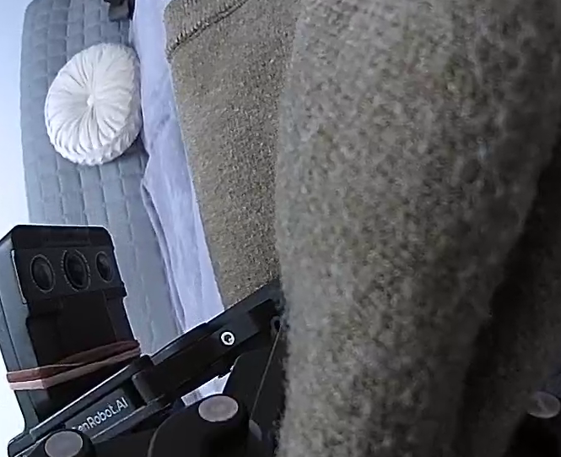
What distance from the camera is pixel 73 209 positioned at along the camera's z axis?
54.69 inches

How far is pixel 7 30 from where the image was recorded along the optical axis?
164.4cm

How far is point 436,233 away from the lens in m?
0.056

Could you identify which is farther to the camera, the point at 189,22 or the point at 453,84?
the point at 189,22

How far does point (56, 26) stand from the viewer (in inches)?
59.97

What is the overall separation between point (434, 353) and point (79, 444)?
0.064m

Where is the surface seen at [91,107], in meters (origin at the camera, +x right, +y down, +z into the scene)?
(-0.526, -0.313, 1.327)

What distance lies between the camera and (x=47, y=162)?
1.423 m

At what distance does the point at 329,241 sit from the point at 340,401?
0.067 feet

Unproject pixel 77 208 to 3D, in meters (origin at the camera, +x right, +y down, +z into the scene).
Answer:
(-0.578, -0.046, 1.389)

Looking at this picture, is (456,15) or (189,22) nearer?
(456,15)

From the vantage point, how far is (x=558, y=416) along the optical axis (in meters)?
0.078

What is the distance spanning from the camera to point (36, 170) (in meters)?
1.426

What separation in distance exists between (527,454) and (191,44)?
20.4cm

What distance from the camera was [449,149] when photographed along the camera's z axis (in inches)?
2.12

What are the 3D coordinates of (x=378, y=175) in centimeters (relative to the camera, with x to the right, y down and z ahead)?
(1.1, -0.6, 6.0)

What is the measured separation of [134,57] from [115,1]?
0.250 m

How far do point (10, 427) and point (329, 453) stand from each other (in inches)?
65.02

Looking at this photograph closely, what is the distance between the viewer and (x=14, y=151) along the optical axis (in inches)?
60.97
